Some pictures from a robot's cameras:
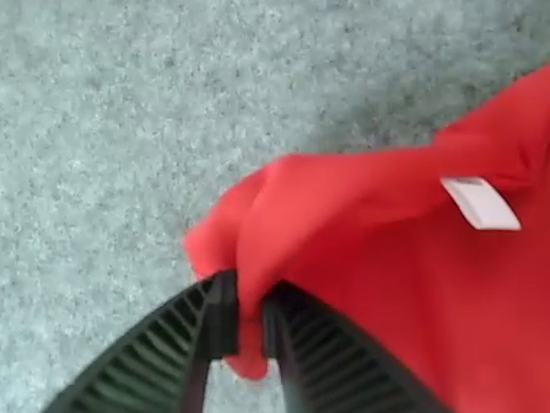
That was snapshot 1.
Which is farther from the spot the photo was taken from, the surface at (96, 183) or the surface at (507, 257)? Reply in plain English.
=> Of the surface at (96, 183) and the surface at (507, 257), the one with the larger depth is the surface at (96, 183).
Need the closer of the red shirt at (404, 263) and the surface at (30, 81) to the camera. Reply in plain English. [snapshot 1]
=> Between the red shirt at (404, 263) and the surface at (30, 81), the lens is nearest to the red shirt at (404, 263).
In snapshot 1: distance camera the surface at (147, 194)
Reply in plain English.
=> The range from the camera to the surface at (147, 194) is 8.4 inches.
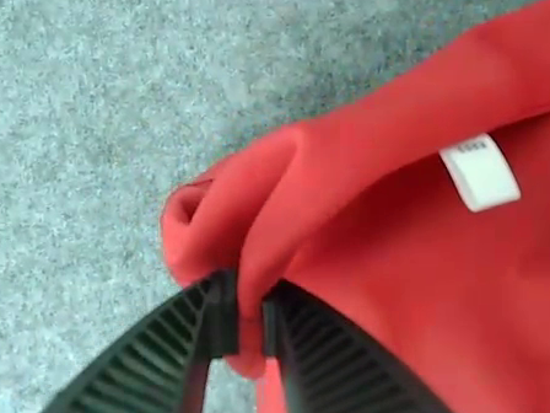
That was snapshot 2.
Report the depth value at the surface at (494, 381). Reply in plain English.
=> From the viewpoint of this photo, the surface at (494, 381) is 5.8 inches away.
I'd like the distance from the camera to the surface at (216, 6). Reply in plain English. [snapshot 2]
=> The image puts the surface at (216, 6) at a depth of 7.0 inches.
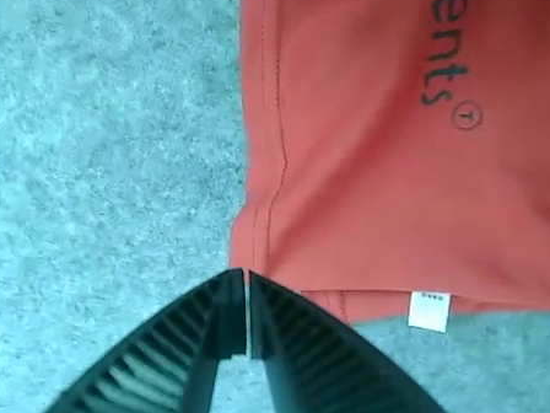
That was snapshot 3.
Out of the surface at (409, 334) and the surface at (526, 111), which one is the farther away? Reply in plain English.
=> Measured from the camera, the farther of the surface at (409, 334) and the surface at (526, 111) is the surface at (409, 334).
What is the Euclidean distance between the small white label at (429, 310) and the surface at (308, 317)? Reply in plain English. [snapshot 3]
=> From the small white label at (429, 310) to the surface at (308, 317) it is 4.8 inches.
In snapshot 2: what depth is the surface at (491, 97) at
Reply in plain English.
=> Measured from the camera, the surface at (491, 97) is 5.2 inches away.
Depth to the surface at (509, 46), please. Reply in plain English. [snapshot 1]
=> The scene depth at the surface at (509, 46) is 6.7 inches.
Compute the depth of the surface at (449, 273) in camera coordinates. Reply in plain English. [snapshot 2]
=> Looking through the camera, the surface at (449, 273) is about 5.9 inches away.
